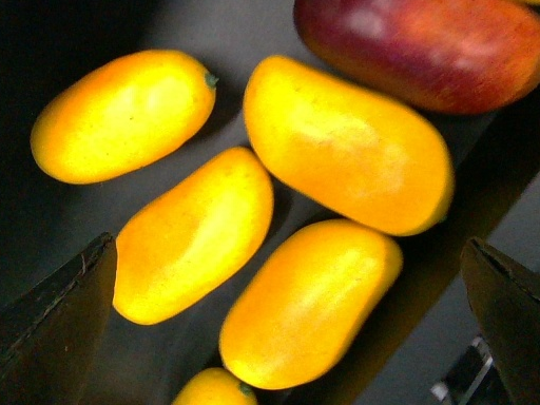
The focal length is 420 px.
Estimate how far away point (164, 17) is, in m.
0.25
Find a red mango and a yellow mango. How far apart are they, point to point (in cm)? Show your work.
Red mango: at (423, 30), depth ≈ 17.4 cm
Yellow mango: at (309, 304), depth ≈ 21.8 cm
Gap across the image ≈ 13.6 cm
Depth gap = 21.8 − 17.4 = 4.4 cm
Distance = √(gap across the image² + depth gap²) = √(13.6² + 4.4²) = 14.3 cm
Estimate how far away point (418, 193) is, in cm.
19.5
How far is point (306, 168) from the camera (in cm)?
20.5
